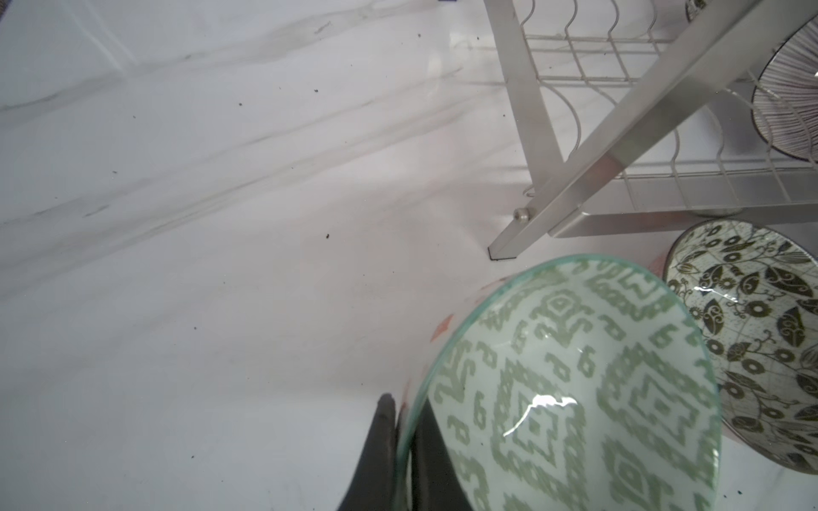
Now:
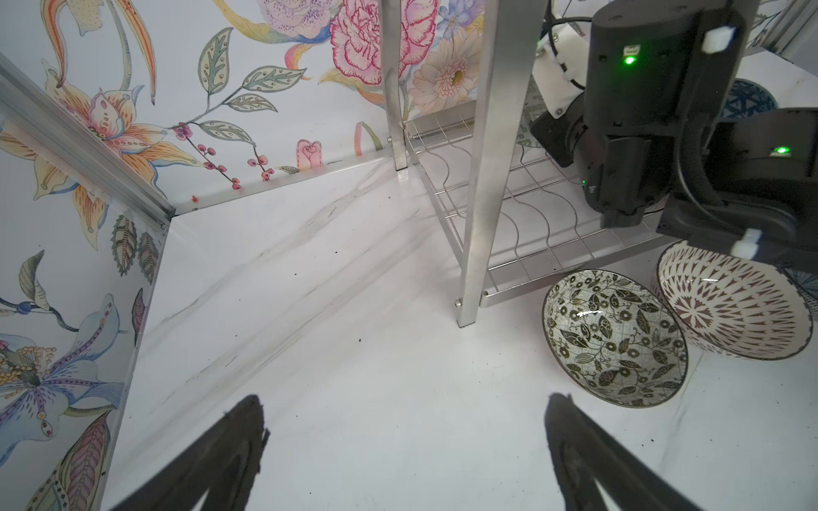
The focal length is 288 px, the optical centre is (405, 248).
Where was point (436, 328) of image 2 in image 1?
[454, 251]
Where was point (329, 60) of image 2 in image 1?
out of view
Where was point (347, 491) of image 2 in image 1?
[257, 466]
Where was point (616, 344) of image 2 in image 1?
[725, 345]
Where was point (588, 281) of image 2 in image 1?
[732, 241]
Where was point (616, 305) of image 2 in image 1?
[749, 291]
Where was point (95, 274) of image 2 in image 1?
out of view
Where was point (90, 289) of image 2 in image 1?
out of view
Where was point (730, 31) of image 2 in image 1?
moved
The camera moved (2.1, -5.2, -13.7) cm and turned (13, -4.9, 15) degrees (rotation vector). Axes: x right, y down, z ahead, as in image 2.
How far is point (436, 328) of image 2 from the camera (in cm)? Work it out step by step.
Same point in image 1: (454, 251)
Lens distortion: small
Corrected for the turn = (454, 251) rotated by (-13, 4.9, -15) degrees = (489, 301)
Disparity in x = 489 - 436 = 53 px
Pixels from centre = 489 - 405 = 84 px
Depth = (focal length × move right - pixels from centre × move ahead) / disparity = (288 × 2.1 - 84 × (-13.7)) / 53 = (604.8 - (-1150.8)) / 53 = 1755.6 / 53 = 33.1 cm
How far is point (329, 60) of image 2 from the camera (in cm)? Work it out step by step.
Same point in image 1: out of view, so can't triangulate
Estimated depth ≈ 41.6 cm
